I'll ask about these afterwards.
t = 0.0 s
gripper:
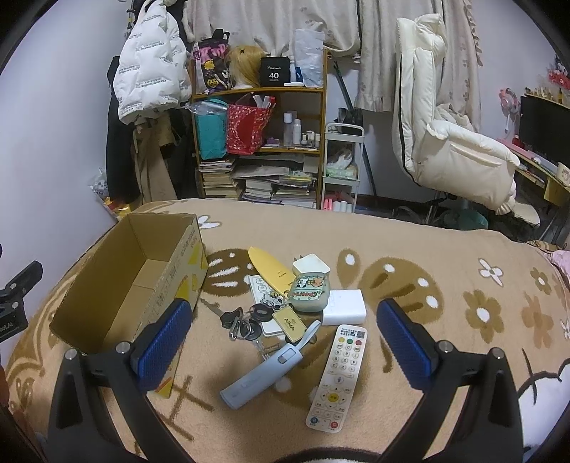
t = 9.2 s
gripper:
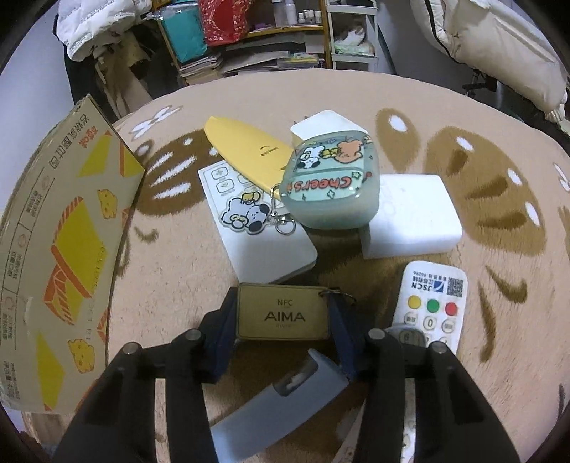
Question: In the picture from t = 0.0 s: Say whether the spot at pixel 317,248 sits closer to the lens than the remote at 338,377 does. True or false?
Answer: false

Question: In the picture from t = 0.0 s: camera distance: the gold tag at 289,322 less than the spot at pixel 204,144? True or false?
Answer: true

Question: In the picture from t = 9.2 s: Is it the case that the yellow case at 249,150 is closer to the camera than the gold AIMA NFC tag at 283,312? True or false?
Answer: false

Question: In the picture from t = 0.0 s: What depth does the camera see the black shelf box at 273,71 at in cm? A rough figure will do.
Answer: 85 cm

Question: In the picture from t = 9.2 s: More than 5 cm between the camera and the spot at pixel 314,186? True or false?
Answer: true

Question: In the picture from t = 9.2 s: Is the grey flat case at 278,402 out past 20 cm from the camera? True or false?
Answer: false

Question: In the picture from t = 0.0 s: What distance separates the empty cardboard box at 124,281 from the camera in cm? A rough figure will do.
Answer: 31 cm

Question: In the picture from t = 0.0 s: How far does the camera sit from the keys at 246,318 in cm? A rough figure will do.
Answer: 30 cm

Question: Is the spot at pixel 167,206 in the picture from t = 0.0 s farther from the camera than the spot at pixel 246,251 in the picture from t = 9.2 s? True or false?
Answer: true

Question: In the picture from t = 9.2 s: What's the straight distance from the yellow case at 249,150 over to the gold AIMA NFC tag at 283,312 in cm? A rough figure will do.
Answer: 12 cm

